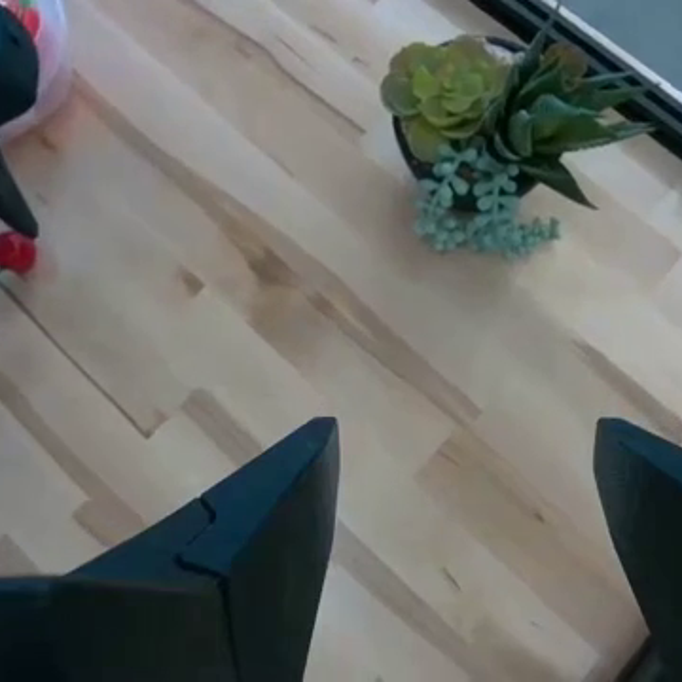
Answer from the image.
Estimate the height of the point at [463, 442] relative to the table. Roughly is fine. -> Measured up from the table, the point at [463, 442] is at 0 cm.
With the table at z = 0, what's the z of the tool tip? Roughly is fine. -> The tool tip's height over the table is 25 cm.
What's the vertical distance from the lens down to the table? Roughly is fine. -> The camera is 36 cm above the table.
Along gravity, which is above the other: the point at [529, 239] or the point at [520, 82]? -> The one that's higher is the point at [520, 82].
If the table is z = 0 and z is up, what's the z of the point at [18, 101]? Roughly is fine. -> Relative to the table, the height of the point at [18, 101] is 12 cm.
